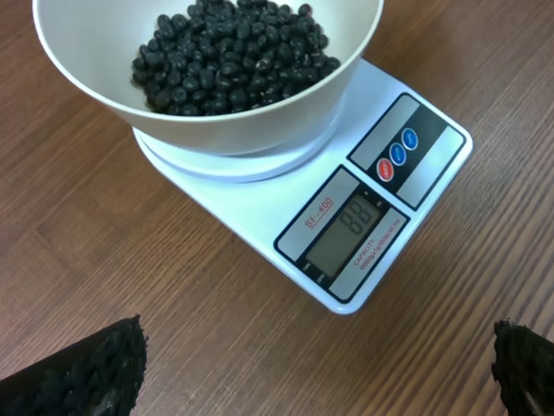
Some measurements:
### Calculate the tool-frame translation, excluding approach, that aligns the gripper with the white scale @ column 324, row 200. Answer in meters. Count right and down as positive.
(-0.001, 0.024)

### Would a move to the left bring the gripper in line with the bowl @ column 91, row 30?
yes

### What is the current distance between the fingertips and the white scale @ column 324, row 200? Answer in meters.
0.140

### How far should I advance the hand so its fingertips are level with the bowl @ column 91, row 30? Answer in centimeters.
15.7

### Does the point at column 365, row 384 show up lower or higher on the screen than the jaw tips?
lower

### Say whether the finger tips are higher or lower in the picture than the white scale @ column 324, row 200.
lower

